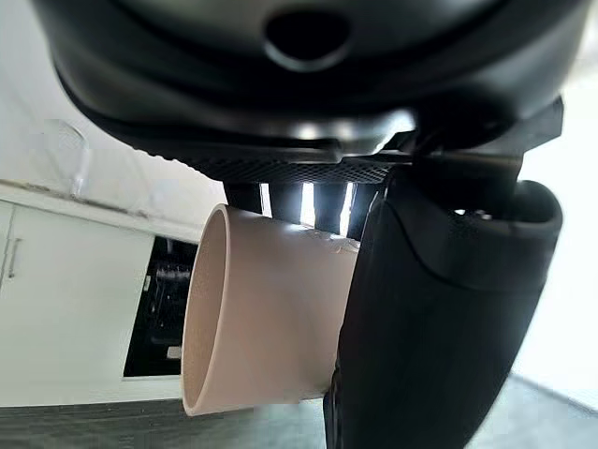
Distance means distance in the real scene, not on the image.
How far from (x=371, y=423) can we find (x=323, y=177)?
0.071 m

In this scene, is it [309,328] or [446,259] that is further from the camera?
[309,328]

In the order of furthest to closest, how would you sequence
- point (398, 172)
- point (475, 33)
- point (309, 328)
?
1. point (309, 328)
2. point (398, 172)
3. point (475, 33)

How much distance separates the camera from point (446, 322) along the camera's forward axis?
63 mm

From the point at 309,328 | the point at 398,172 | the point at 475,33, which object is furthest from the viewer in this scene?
the point at 309,328

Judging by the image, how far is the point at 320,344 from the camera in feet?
0.308

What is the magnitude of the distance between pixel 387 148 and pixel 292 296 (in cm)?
5.5

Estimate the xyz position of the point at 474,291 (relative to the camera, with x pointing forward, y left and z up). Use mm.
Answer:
(60, -39, -15)

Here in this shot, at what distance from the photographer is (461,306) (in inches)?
2.40

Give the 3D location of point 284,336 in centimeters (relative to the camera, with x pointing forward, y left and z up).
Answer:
(9.1, 0.5, -3.6)

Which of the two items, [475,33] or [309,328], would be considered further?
[309,328]

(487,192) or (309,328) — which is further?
(309,328)

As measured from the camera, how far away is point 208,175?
8.7cm

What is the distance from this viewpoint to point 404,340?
0.067m

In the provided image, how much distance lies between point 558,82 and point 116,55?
7.4cm

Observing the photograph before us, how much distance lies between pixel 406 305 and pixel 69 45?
0.079 m

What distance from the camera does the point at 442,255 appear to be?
5.9 cm

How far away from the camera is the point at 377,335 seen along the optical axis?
0.072 m

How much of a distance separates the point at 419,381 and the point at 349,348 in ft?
0.065

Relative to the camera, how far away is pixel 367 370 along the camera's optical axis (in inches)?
2.94

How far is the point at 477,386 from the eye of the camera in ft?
0.212

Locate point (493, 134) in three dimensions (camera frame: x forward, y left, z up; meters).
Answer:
(0.055, -0.038, 0.018)

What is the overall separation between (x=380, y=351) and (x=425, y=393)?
15 millimetres
